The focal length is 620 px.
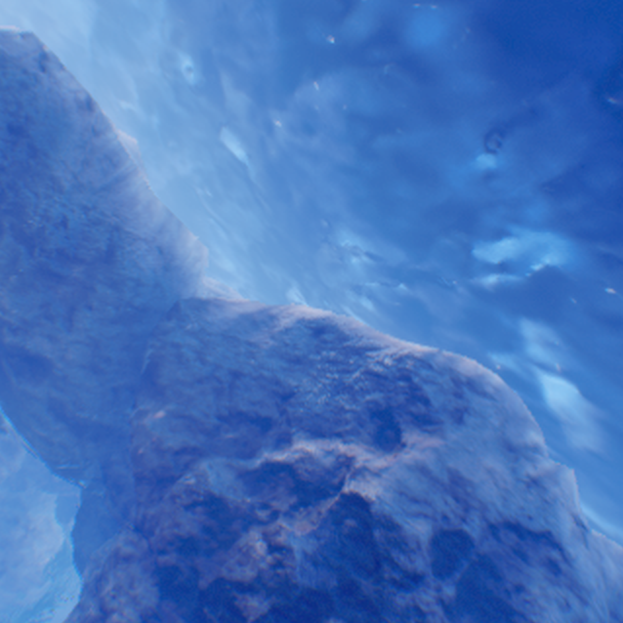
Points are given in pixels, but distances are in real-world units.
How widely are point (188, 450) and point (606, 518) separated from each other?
11066 mm

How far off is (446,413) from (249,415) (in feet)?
8.46

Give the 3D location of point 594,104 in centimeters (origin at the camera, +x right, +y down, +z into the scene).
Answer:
(359, -263, 753)

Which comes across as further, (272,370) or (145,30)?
(145,30)

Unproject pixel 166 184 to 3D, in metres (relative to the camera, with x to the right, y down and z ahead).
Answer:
(-5.39, -4.85, 23.15)

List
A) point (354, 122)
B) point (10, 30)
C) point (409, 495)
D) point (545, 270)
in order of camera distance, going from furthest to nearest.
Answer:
point (354, 122)
point (545, 270)
point (10, 30)
point (409, 495)

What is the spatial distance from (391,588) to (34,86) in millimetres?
7435

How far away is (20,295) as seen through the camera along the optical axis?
873 cm

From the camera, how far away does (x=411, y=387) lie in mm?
8072

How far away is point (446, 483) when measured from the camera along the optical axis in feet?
23.6

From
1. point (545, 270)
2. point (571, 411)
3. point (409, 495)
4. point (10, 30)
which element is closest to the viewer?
point (409, 495)

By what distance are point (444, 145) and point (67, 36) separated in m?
16.2

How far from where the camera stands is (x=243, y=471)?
7962 millimetres

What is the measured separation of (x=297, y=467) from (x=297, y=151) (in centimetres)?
843

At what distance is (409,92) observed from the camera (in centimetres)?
991

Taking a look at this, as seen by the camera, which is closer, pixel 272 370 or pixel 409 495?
pixel 409 495

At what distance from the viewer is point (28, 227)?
8.36 m

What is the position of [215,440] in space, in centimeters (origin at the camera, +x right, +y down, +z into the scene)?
(-123, 161, 843)

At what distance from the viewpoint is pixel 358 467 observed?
7.26 meters

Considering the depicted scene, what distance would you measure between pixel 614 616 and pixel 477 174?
6.30 metres

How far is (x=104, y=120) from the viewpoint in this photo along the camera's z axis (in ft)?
28.2

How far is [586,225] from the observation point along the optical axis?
906 cm

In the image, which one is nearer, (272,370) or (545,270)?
(272,370)
